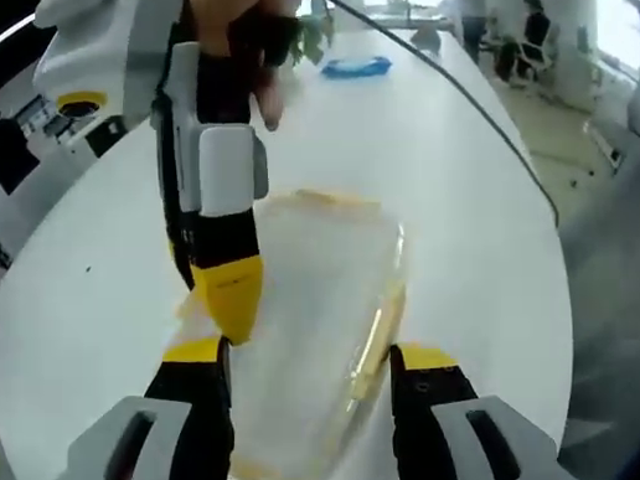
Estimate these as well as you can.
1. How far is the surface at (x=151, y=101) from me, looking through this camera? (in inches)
The surface at (x=151, y=101) sits about 3.6 inches away.
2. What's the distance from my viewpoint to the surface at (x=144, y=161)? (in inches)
Approximately 20.5 inches.
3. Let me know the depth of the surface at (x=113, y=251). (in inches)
Depth: 12.8 inches.
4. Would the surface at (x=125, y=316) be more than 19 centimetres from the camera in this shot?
yes
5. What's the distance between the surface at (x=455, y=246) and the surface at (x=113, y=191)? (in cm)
About 66.2 centimetres, straight-line.
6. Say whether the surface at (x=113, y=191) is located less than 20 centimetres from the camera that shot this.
no
